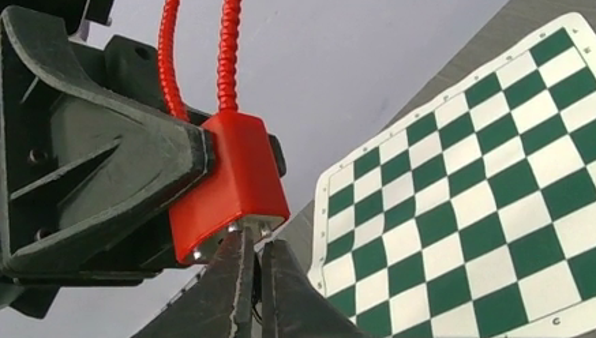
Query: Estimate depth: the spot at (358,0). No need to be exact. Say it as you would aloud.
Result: seven hundred nineteen millimetres
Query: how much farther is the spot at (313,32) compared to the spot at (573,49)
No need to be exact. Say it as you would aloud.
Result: one hundred sixty-eight millimetres
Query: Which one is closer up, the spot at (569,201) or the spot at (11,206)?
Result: the spot at (11,206)
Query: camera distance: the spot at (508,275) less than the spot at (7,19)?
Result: no
